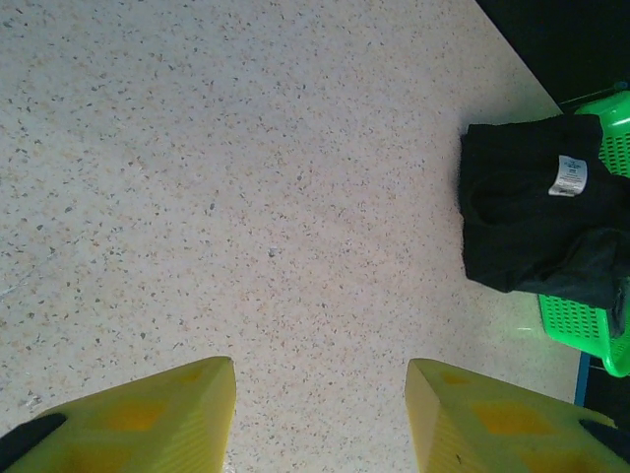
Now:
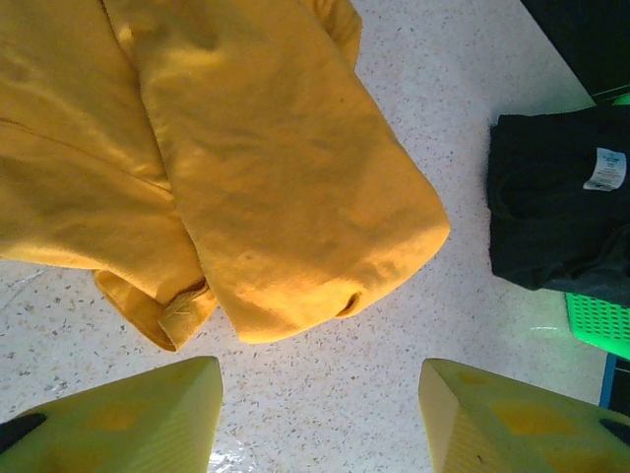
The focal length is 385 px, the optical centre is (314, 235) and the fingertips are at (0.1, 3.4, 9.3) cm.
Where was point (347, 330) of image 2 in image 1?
[324, 337]
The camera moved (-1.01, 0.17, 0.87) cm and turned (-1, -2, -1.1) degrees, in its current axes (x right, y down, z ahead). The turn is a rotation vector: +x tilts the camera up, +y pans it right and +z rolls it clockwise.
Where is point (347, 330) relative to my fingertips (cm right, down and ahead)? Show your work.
In image 1: (324, 337)
Lens distortion: small
Corrected for the turn = (324, 337) rotated by (1, 2, 1.1) degrees = (335, 330)
Disparity in x = 335 - 347 = -12 px
Pixels from centre = 335 - 314 = 21 px
Depth = (focal length · move right - pixels from centre · move ahead) / disparity = (385 · (-1.01) - 21 · 0.87) / (-12) = (-388.85 - 18.27) / (-12) = -407.12 / (-12) = 33.9 cm
Right of the camera = (x - centre x) · depth / focal length = (347 - 314) · 33.9 / 385 = 2.9 cm
Down from the camera = (y - centre y) · depth / focal length = (330 - 235) · 33.9 / 385 = 8.4 cm
From the fingertips = (right, down, depth) - fingertips = (2.9, 8.4, 33.9) - (0.1, 3.4, 9.3) = (2.8, 5.0, 24.6) cm
Would closing now pinch that exact spot? no
